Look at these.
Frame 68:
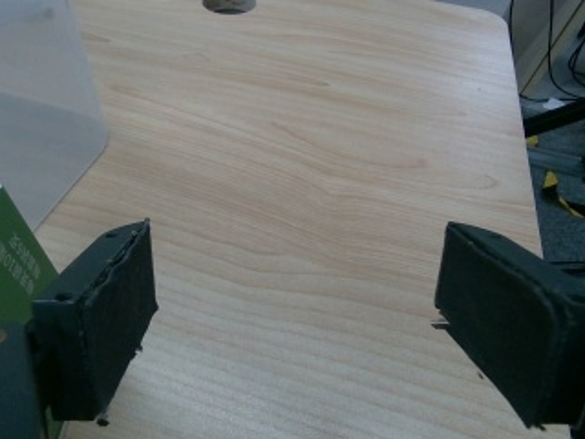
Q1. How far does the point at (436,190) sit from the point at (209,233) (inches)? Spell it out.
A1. five inches

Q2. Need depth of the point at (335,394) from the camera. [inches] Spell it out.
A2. six inches

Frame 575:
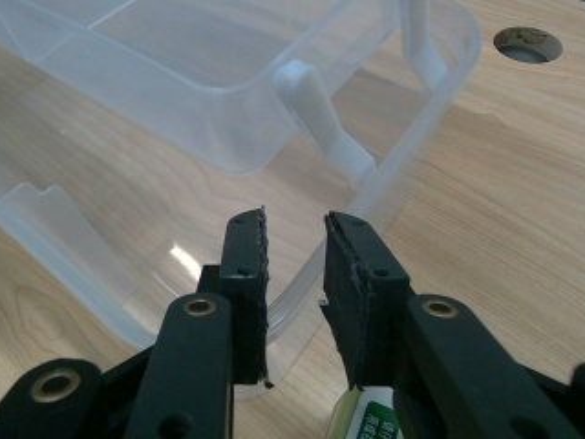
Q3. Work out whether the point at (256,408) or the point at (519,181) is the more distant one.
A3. the point at (519,181)

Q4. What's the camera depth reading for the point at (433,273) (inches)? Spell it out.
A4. nine inches

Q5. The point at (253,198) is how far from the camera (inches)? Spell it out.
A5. ten inches

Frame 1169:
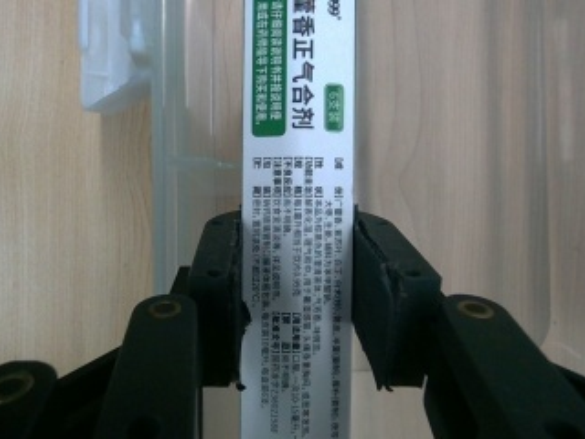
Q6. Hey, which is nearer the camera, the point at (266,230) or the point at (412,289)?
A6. the point at (412,289)

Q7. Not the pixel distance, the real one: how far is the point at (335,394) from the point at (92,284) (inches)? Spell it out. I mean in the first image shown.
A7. five inches

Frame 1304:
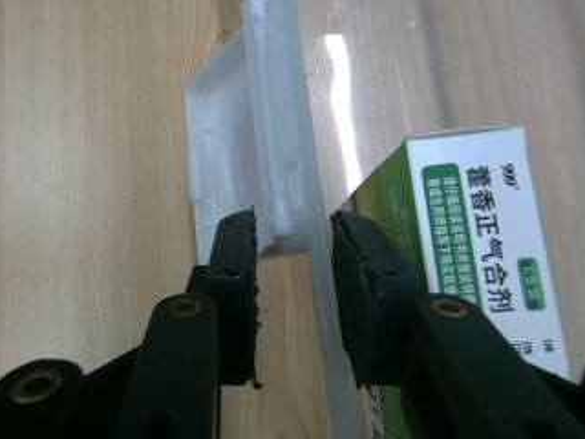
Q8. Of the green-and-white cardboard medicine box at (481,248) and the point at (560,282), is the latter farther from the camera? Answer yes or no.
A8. yes

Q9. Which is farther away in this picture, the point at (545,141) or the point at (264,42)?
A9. the point at (545,141)

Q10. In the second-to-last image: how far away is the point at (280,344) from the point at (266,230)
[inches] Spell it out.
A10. one inch

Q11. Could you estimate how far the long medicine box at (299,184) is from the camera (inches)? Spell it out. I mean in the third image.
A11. four inches

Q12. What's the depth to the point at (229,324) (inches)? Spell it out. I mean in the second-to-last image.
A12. three inches

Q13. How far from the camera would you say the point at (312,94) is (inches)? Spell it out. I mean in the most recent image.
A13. eight inches

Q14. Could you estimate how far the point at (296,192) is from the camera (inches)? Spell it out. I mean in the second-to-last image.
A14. four inches

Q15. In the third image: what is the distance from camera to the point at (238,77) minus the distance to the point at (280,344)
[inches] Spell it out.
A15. four inches

